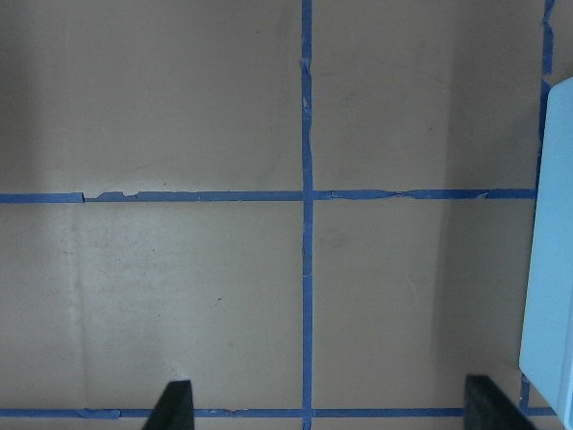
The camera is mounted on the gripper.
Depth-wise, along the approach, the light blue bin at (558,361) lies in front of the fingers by 228 millimeters.
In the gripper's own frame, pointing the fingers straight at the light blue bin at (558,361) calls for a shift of 223 millimeters to the right and 87 millimeters down.
